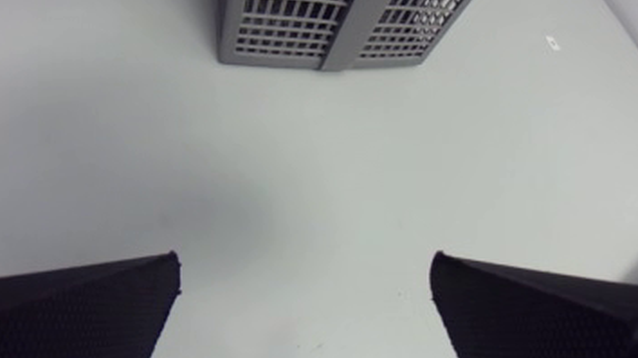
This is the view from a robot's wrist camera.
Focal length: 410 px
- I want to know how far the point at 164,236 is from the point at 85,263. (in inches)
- about 1.7 inches
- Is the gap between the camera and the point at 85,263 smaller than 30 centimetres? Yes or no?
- yes
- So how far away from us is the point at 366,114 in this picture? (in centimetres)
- about 25.4 centimetres
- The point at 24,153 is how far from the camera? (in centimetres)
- about 18.2 centimetres
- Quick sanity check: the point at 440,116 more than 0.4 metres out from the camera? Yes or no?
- no
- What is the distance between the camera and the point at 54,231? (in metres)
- about 0.174 metres
